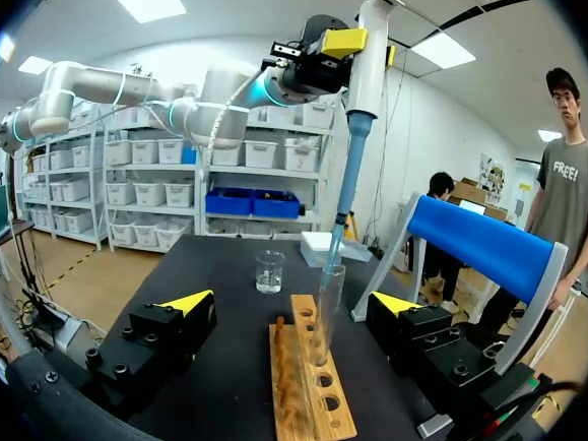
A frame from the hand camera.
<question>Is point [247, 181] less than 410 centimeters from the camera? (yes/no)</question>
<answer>yes</answer>
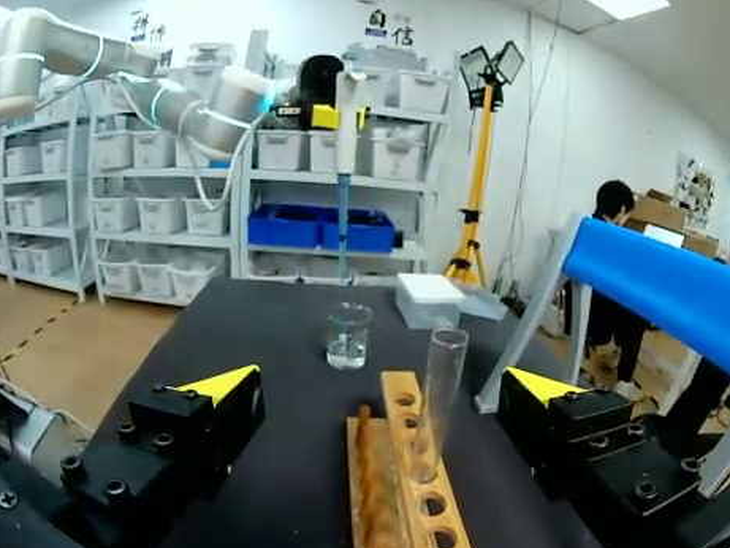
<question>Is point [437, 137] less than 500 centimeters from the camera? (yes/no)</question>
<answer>yes</answer>
